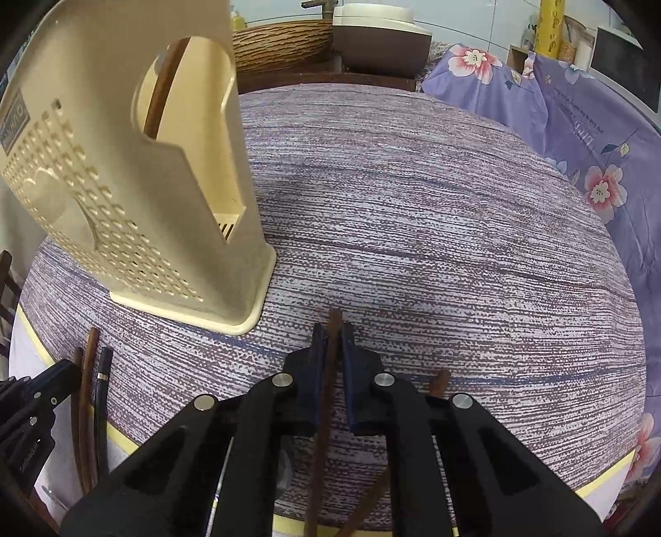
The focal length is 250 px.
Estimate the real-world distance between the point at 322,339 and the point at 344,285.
Somewhere around 4.7 cm.

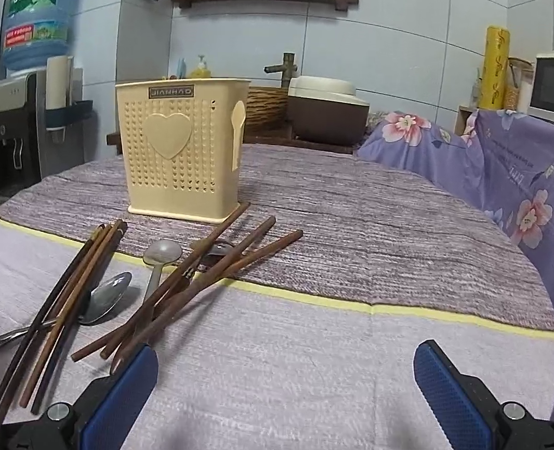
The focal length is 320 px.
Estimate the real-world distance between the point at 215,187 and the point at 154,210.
Somewhere around 8.7 cm.

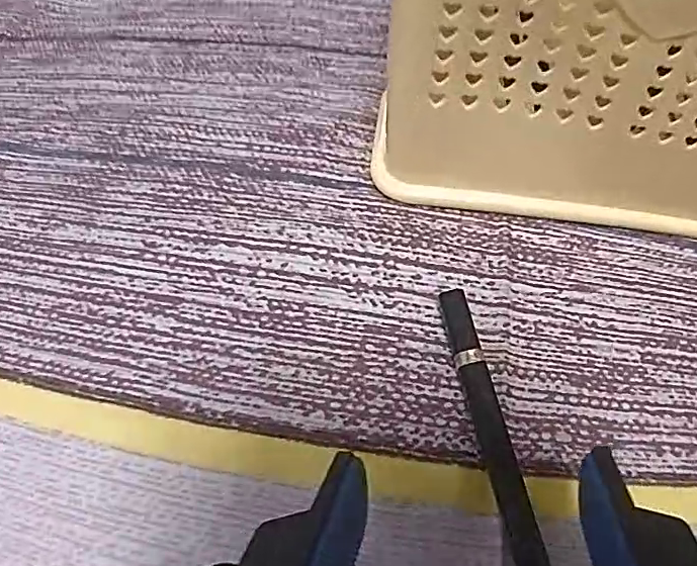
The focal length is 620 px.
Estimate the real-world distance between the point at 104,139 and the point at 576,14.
Somewhere around 16.1 cm.

